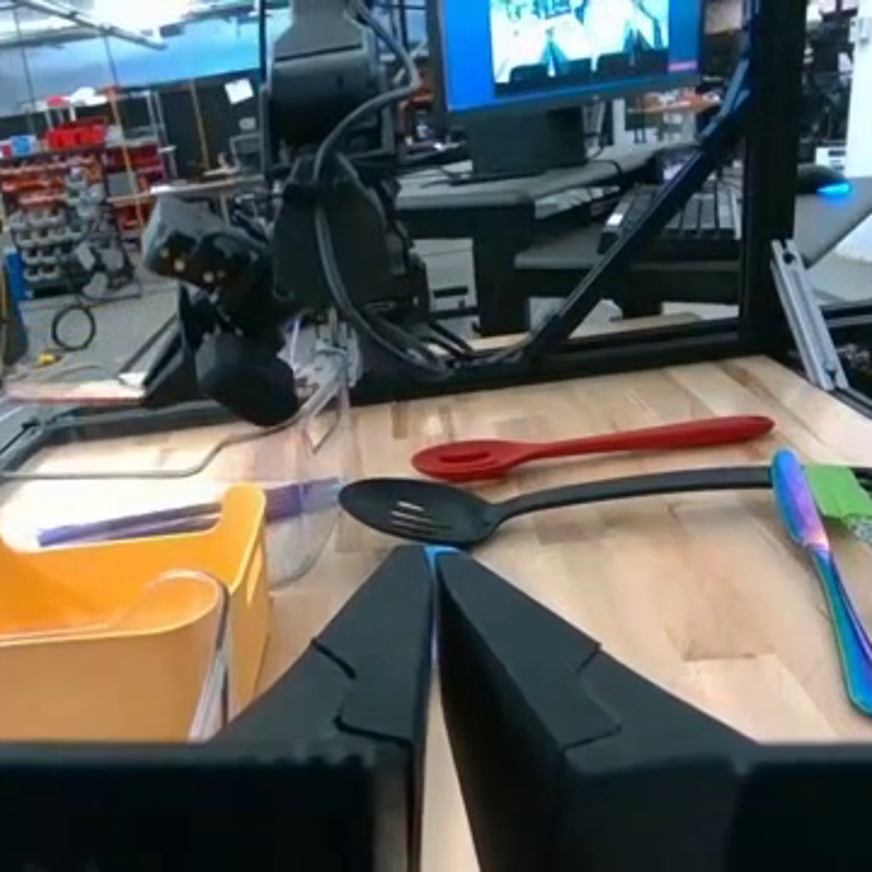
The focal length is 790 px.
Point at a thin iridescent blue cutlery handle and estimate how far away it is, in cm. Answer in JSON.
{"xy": [870, 689], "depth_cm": 32.8}
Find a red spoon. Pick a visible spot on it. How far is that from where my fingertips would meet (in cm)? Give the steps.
Where the fingertips would meet: pixel (430, 576), depth: about 11.0 cm
Red spoon: pixel (478, 459), depth: about 57.7 cm
Forward = object depth - fingertip depth = 57.7 - 11.0 = 46.7 cm
Right of the fingertips: about 7.8 cm
Down from the fingertips: about -0.5 cm
Total distance = sqrt(forward^2 + right^2 + down^2) = sqrt(46.7^2 + 7.8^2 + (-0.5)^2) = 47.3 cm
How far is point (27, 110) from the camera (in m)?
4.17
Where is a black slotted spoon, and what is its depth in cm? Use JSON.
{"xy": [417, 509], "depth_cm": 51.5}
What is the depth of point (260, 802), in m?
0.04
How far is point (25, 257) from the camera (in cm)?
424.1
